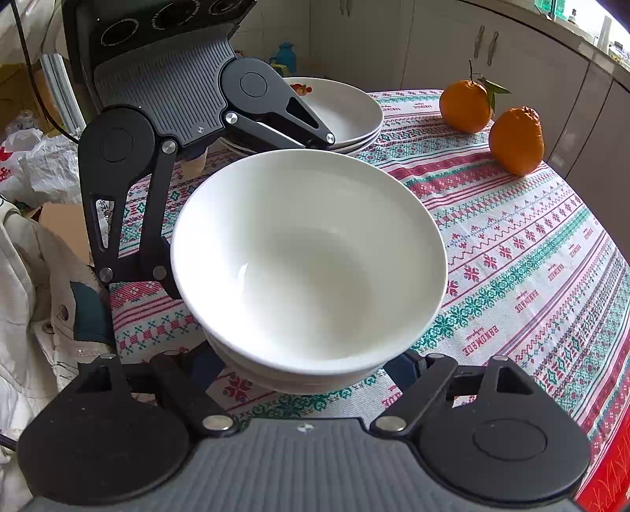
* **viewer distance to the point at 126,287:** 201 mm
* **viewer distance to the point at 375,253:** 138 mm
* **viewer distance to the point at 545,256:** 230 mm
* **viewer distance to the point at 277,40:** 1387 mm
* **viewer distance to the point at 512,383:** 69 mm
